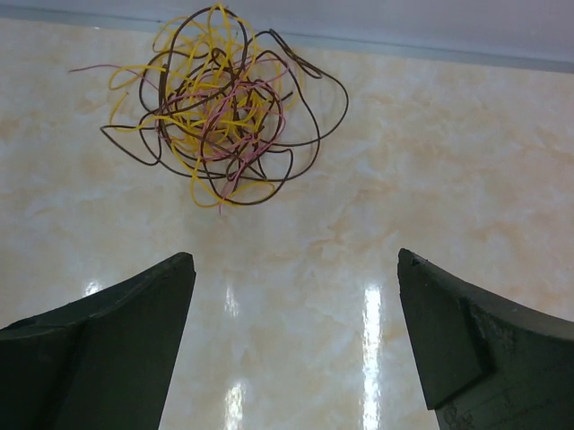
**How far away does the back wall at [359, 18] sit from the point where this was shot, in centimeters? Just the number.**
29

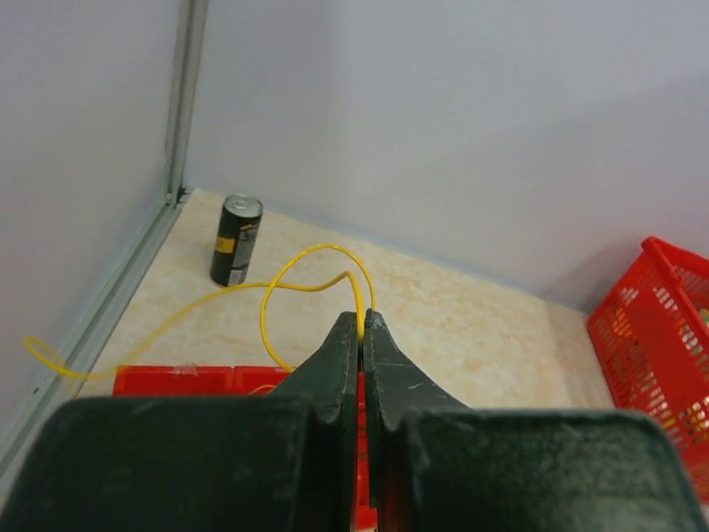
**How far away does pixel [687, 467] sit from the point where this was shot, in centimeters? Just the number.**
65

